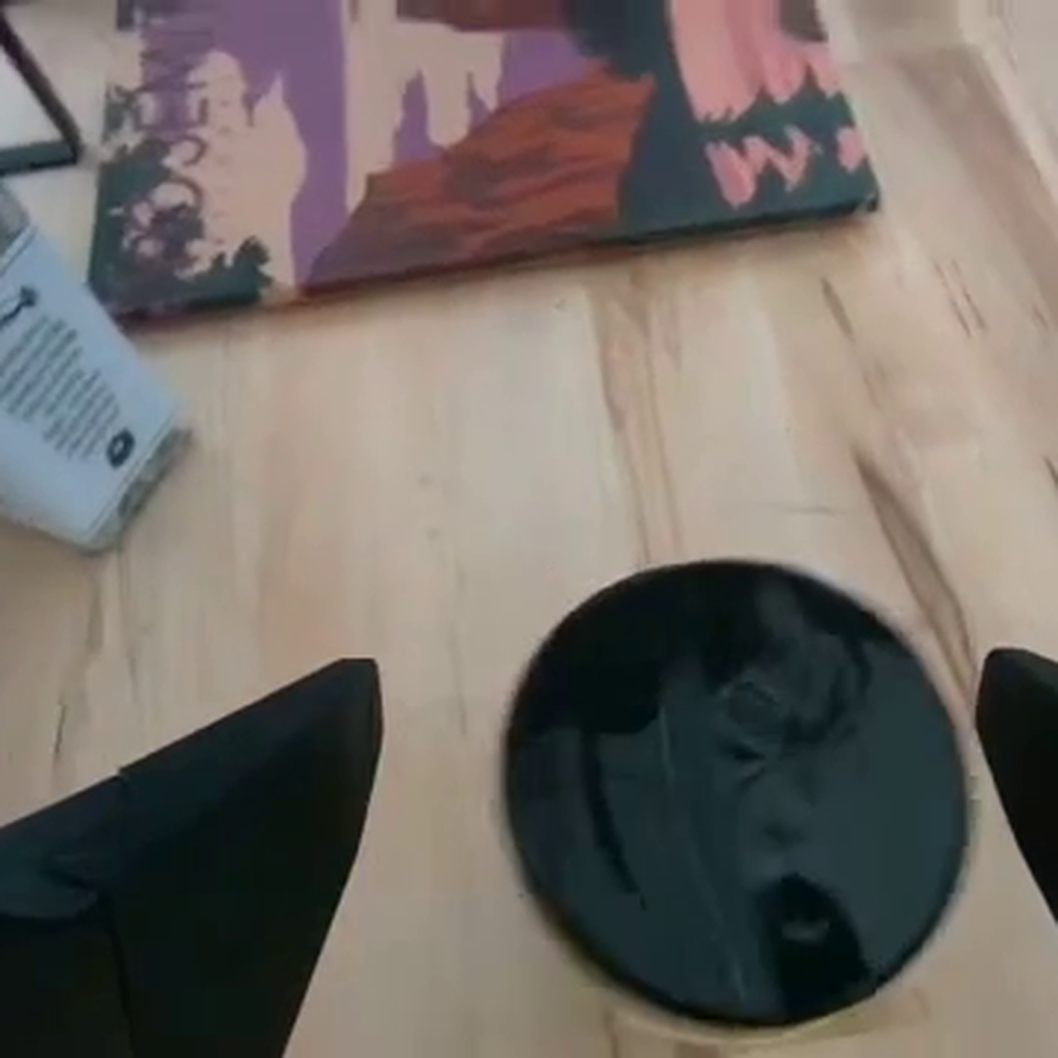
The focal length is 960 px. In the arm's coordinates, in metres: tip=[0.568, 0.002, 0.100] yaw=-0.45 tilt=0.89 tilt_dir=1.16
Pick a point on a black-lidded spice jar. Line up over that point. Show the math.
Black-lidded spice jar: pixel (739, 792)
Spot straight below the gripper: (689, 704)
Gap right in the image ~ 0.002 m
Gap up in the image ~ -0.014 m
Image right, in the arm's axes = (cos(yaw), sin(yaw)) = (cos(-0.45), sin(-0.45)) = (0.900, -0.435)
Image up, in the arm's axes = (-sin(yaw), cos(yaw)) = (0.435, 0.900)
Move = gap right * image right + gap up * image up = 0.002 * (0.900, -0.435) + (-0.014) * (0.435, 0.900) = (-0.004, -0.013) m
New position = tip + move = (0.568, 0.002) + (-0.004, -0.013) = (0.564, -0.011) m
Distance to move = sqrt((-0.004)**2 + (-0.013)**2) = 0.014 m
Already lined up (within 0.02 m)? 0.014 < 0.02, so yes
